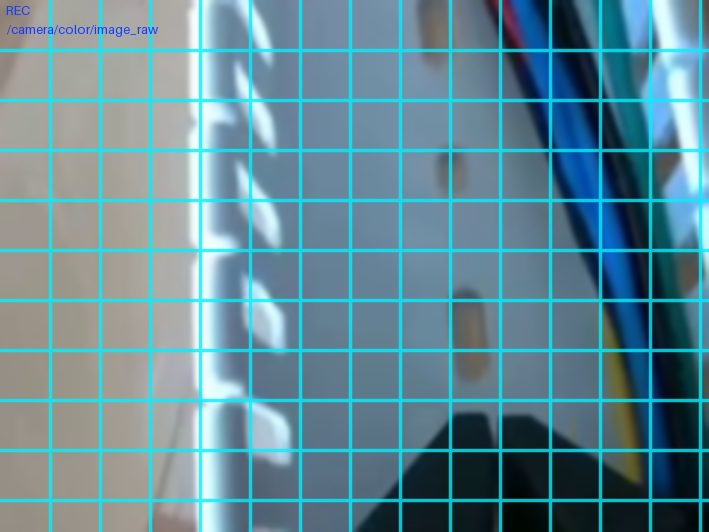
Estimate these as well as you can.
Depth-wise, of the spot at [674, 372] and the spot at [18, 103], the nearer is the spot at [674, 372].
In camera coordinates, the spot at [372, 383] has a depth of 123 mm.
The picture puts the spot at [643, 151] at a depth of 122 mm.
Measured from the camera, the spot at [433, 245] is 127 mm away.
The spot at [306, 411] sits 122 mm from the camera.
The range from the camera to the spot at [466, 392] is 122 mm.
